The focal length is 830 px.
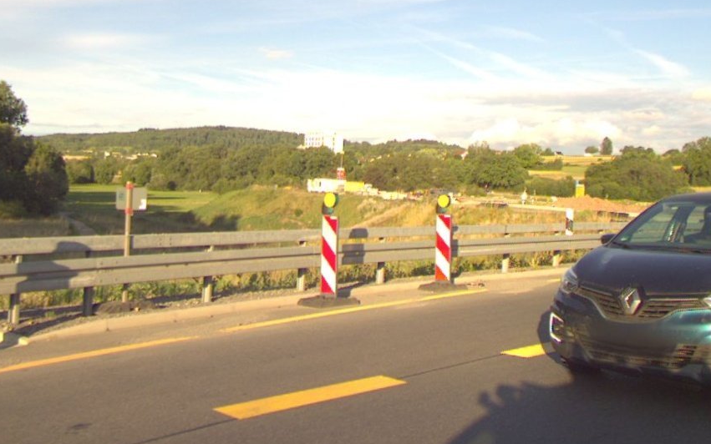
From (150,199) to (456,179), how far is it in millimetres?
5632

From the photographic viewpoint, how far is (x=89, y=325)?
27.2 ft

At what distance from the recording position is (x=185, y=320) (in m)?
9.31

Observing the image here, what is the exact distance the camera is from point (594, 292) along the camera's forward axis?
6.90 metres

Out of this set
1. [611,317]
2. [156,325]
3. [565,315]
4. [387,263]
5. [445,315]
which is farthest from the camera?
[387,263]

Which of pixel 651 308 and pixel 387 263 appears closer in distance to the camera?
pixel 651 308

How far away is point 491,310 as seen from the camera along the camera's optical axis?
11.0 m

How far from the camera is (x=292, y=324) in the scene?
927 centimetres

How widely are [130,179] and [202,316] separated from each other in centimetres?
178

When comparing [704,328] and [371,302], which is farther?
[371,302]

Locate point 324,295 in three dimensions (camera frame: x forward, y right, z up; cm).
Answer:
(1122, -45, -96)

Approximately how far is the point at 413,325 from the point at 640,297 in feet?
11.1

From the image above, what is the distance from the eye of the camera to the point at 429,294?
1261 cm

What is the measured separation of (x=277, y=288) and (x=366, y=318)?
300cm

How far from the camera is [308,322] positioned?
31.0 feet

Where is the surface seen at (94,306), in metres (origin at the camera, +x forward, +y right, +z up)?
(9.50, -3.08, -0.97)

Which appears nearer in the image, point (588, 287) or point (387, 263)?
point (588, 287)

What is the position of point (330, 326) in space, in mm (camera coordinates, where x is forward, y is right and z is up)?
(9266, -303, -1117)

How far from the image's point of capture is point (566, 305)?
7116 mm

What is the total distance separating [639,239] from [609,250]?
376 millimetres

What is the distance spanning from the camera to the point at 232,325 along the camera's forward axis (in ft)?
29.7

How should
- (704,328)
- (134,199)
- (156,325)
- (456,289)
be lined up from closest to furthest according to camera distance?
(704,328)
(156,325)
(134,199)
(456,289)

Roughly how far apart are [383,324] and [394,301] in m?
2.08
